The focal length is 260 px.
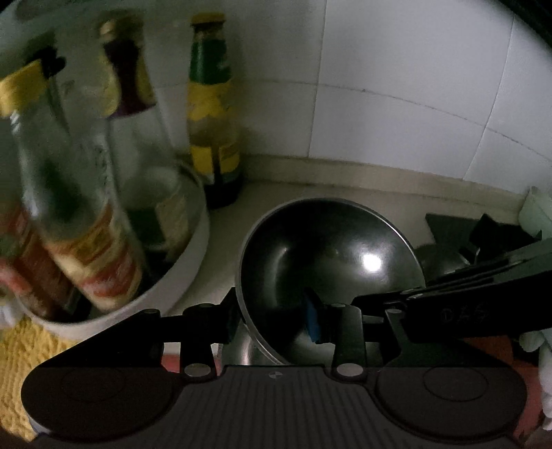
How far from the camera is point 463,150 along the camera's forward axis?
36.4 cm

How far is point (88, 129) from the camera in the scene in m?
0.136

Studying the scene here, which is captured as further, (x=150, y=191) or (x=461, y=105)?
(x=461, y=105)

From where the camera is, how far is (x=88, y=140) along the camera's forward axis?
0.446ft

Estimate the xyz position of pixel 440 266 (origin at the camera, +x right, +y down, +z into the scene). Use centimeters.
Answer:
(19.0, 3.7, 24.7)

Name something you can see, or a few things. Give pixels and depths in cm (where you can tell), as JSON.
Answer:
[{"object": "green-and-yellow bottle", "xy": [214, 114], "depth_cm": 27.8}, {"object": "steel bowl", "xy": [328, 249], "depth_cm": 17.3}, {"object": "yellow cloth", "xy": [21, 356]}]

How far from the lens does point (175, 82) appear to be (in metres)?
0.311

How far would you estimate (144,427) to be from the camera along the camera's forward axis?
37mm

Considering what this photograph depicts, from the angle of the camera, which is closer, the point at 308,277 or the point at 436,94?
the point at 308,277

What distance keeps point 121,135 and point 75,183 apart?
5.2cm

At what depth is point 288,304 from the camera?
156 mm

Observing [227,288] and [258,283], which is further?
[227,288]

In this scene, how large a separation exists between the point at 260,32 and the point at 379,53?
0.166m

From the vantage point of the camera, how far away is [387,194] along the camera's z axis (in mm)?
416

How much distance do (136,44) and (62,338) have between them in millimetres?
282

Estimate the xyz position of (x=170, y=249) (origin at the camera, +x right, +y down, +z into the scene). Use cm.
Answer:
(-10.0, 1.6, 24.1)

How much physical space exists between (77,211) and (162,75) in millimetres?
282

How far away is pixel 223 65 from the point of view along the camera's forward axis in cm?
24.7
